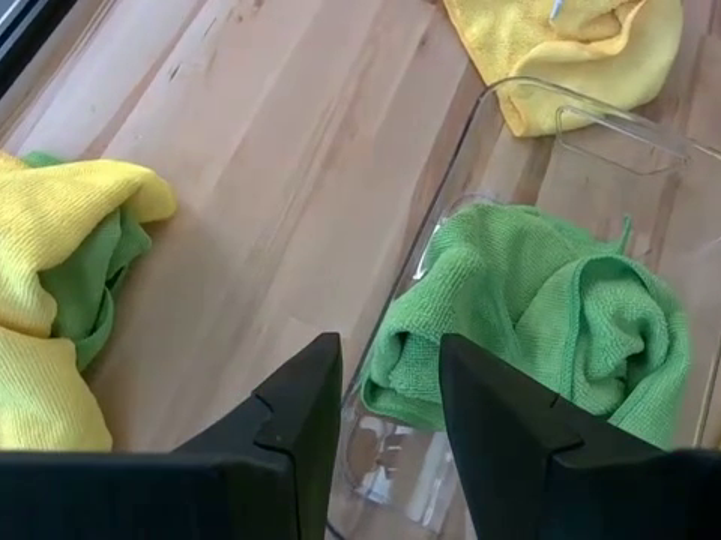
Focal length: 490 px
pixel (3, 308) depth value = 23.3 cm
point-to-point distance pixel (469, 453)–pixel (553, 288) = 19.3 cm
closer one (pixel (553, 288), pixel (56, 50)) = pixel (553, 288)
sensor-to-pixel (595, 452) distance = 5.9 cm
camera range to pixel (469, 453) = 8.7 cm
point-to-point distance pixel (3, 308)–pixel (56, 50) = 25.3 cm
